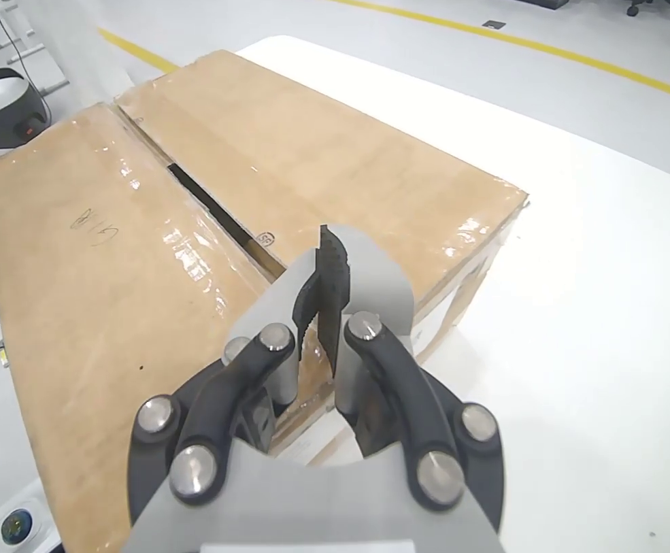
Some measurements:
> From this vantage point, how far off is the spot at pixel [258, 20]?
225.0 centimeters.
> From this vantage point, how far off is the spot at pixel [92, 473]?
11.5 centimeters.
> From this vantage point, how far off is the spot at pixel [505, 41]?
179.7 centimeters.
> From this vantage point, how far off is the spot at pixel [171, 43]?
216.3 centimeters.
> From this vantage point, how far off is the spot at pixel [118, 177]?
20.6 centimeters.
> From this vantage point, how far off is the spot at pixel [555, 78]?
156.3 centimeters.
